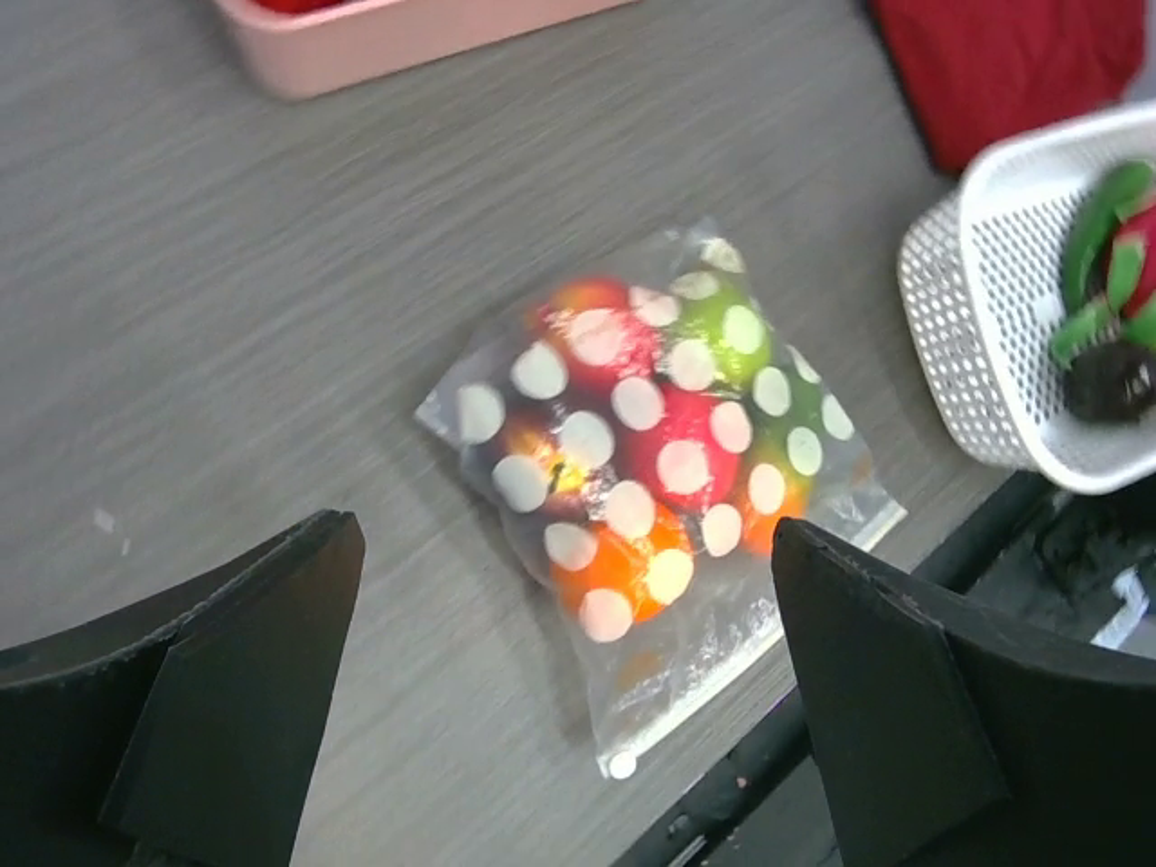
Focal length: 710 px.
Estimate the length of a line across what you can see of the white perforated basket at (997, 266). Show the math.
Real size ~ 22.4 cm
Opposite edges: (1027, 136), (1027, 468)
Size in pixels = 468 - 136 = 332 px
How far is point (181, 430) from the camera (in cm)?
38.0
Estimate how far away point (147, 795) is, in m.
0.07
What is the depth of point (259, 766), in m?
0.10
